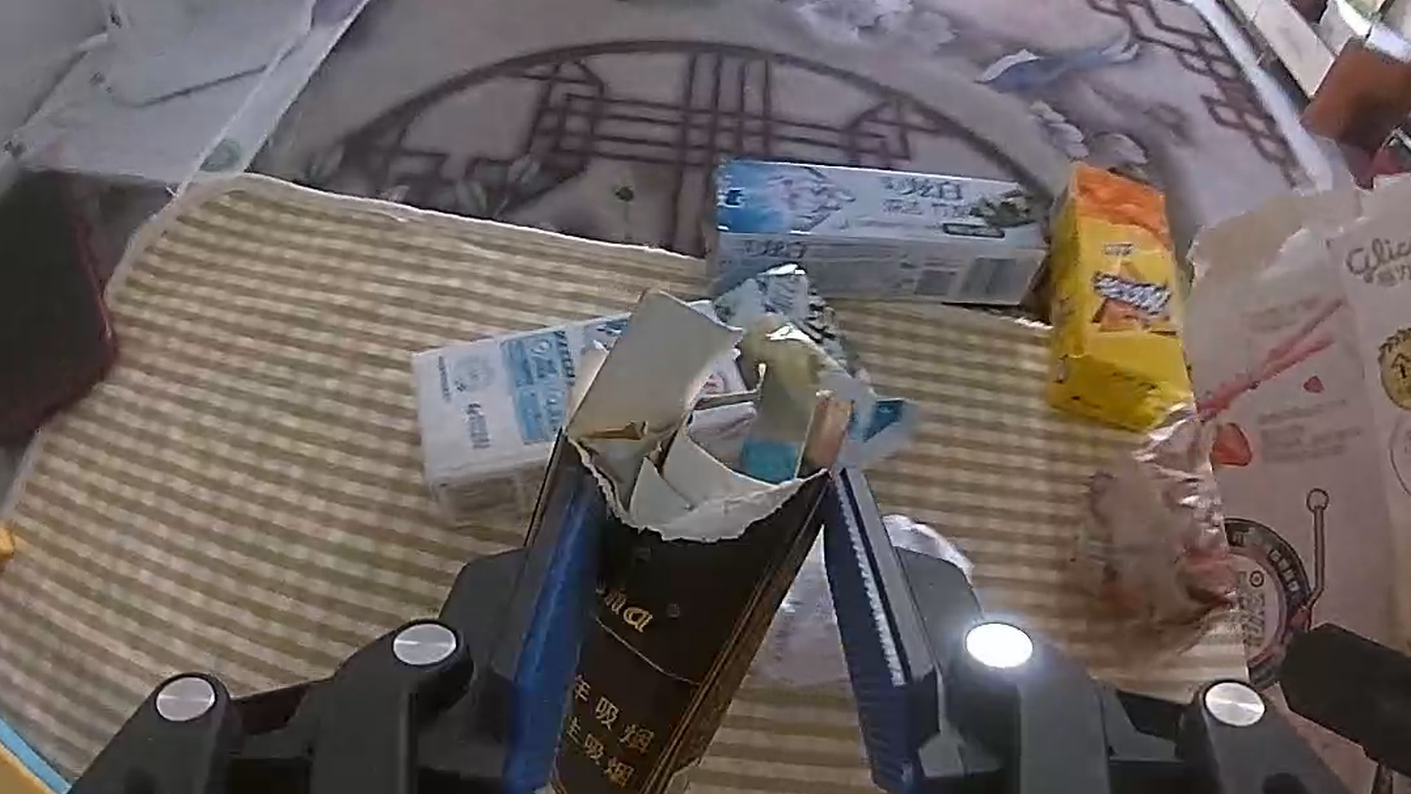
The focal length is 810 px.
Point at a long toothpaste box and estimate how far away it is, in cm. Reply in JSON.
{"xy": [875, 227], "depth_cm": 33.1}
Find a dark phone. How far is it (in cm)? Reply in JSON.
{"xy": [29, 307], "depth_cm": 27.9}
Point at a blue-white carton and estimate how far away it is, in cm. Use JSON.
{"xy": [501, 397], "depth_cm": 25.8}
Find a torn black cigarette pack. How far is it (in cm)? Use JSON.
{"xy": [671, 647], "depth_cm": 11.0}
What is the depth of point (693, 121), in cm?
42.1
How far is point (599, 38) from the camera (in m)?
0.463
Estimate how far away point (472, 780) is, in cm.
6.3
